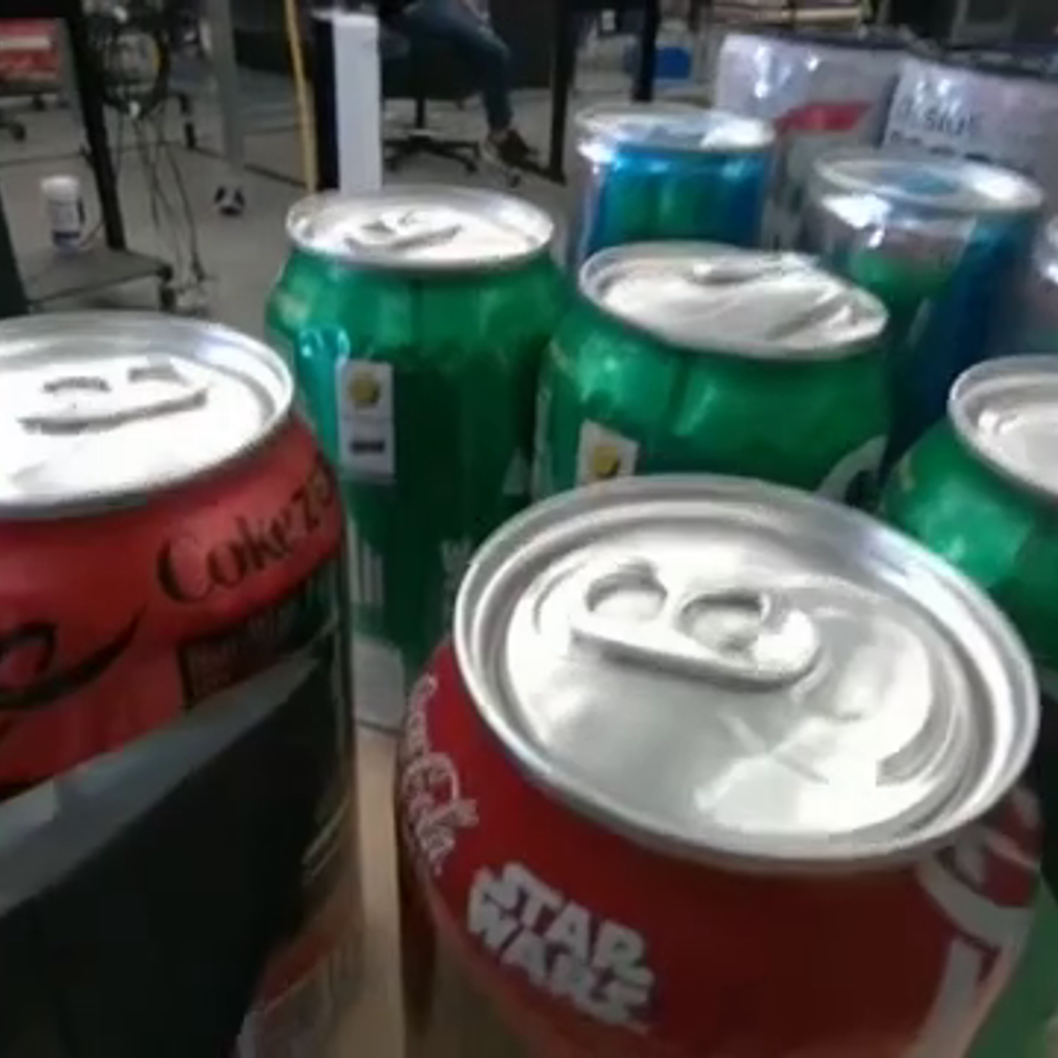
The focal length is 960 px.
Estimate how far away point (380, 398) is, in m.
0.182
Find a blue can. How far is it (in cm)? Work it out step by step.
Position in the image: (671, 171)
Edges: (571, 186), (765, 186)
Size in pixels = 765 - 571 = 194 px
True size: about 4.9 cm
Depth = focal length * true size / size in pixels = 960 * 4.9 / 194 = 24.2 cm
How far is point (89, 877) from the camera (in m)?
0.062
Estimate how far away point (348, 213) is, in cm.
19.9
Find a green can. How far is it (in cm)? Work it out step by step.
Position in the image: (718, 348)
Edges: (545, 367), (883, 377)
Size in pixels = sqrt((883 - 545)^2 + (377 - 367)^2) = 338 px
True size: about 5.8 cm
Depth = focal length * true size / size in pixels = 960 * 5.8 / 338 = 16.5 cm
